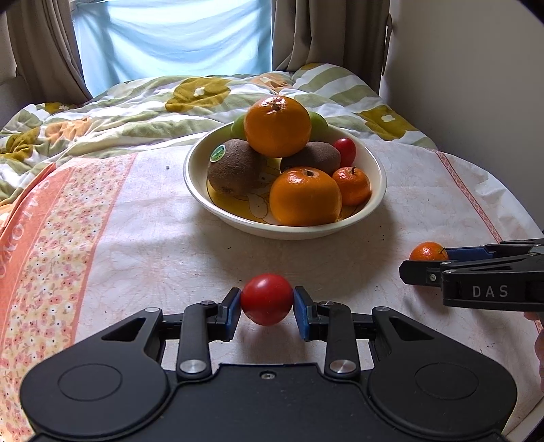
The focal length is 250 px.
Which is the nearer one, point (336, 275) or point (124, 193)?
point (336, 275)

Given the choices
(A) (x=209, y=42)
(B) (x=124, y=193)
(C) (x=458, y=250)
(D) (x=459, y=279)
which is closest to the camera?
(D) (x=459, y=279)

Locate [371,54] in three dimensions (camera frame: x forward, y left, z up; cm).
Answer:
(102.4, -55.9, 98.2)

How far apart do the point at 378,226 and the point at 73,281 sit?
11.64 inches

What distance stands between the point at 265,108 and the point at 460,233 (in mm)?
248

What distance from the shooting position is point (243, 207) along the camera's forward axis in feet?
0.76

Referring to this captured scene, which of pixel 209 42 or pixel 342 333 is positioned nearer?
pixel 342 333

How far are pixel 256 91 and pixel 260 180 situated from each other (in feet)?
2.27

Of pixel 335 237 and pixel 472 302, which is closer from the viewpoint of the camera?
pixel 472 302

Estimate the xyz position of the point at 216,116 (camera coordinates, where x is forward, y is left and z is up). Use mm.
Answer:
(737, 163, 385)

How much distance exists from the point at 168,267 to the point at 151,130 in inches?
26.61

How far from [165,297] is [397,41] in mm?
1457

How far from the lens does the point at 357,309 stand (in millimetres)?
176

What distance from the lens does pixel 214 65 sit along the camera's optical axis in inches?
46.85

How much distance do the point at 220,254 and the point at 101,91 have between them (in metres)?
1.65

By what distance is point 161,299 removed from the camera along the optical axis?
0.18 m

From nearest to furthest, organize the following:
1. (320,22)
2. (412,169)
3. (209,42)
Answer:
(412,169)
(320,22)
(209,42)

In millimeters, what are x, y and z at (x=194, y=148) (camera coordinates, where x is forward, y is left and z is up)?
(248, 77, 92)

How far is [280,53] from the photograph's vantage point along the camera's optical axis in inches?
41.20

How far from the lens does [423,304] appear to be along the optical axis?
17.6 centimetres

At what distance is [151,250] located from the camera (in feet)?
0.67

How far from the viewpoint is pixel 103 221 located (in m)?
0.23

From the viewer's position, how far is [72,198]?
25.2cm
